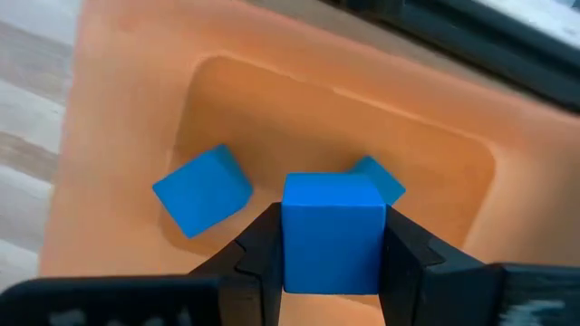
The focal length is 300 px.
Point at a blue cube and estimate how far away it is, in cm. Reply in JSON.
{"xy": [332, 232], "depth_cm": 8.4}
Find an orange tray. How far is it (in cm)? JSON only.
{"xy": [126, 136], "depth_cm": 15.8}
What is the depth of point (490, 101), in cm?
15.0
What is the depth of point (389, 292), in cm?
8.0
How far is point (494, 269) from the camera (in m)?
0.04
